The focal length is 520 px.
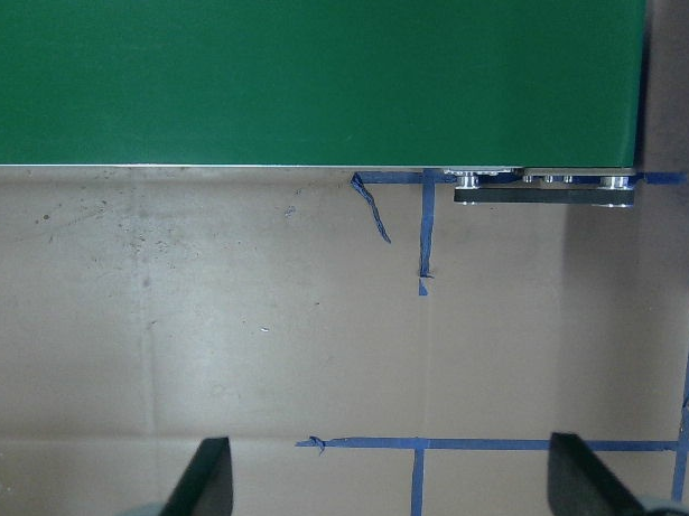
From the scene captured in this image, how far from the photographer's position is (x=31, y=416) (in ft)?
1.580

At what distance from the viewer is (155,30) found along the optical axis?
14.19 inches

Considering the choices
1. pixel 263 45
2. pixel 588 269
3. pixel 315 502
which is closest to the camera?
pixel 263 45

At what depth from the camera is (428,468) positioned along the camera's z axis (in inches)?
18.79

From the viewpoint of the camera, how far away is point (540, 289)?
449 millimetres

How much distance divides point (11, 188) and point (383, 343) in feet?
1.143

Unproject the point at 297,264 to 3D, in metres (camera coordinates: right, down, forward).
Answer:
(-0.041, 0.006, 0.452)

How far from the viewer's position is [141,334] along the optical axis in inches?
18.35

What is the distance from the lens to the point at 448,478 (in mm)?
478

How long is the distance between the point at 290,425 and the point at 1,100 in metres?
0.346

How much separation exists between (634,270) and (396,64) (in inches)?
10.65

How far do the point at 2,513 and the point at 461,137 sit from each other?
544 mm

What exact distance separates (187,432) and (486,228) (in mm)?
325

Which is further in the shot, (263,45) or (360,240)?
(360,240)

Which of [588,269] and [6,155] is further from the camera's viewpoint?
[588,269]

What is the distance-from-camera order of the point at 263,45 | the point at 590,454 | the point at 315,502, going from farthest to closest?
the point at 315,502 → the point at 263,45 → the point at 590,454

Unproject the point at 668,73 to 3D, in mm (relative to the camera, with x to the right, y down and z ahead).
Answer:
(261, -149, 417)

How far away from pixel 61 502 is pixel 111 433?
0.294ft

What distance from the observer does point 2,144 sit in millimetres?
374

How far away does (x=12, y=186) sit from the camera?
1.471ft

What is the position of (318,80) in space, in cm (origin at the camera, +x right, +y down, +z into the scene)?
(-1.8, -12.3, 36.1)

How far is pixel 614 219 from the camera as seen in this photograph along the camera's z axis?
0.438 m

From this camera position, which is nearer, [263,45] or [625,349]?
[263,45]
